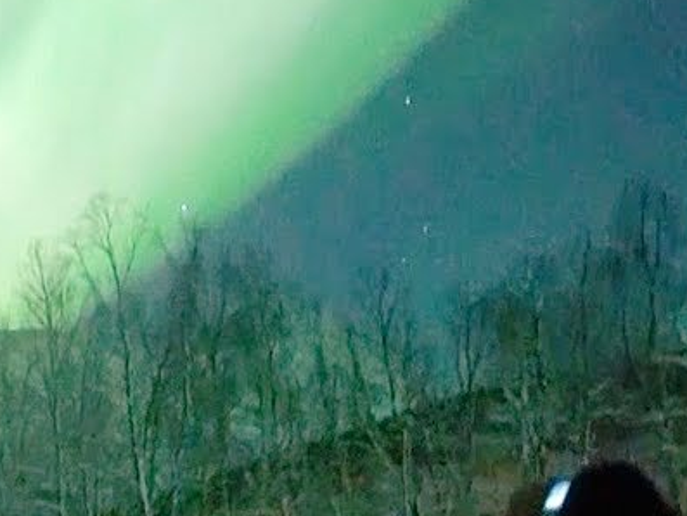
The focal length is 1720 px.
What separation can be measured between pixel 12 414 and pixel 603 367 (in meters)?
16.9

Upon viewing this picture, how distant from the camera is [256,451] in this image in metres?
51.6

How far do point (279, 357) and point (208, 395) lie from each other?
3.29 m

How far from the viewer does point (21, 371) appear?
160 feet

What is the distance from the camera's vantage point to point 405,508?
46.6 meters

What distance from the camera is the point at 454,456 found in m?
48.6

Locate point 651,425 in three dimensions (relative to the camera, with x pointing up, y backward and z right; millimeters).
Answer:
(-4319, -44831, 7936)

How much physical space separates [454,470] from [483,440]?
1.69 m

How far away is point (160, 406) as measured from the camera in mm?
48827

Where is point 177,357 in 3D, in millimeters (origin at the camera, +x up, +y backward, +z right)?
(-2931, -50528, -4901)

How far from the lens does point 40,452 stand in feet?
158

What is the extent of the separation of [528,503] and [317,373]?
4904 cm

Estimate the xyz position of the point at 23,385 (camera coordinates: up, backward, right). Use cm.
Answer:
(-362, -4866, -912)

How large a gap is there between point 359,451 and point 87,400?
8.13m

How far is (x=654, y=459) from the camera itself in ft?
142

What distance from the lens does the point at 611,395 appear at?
158 ft

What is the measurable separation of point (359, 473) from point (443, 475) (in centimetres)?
264

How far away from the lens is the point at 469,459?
1916 inches
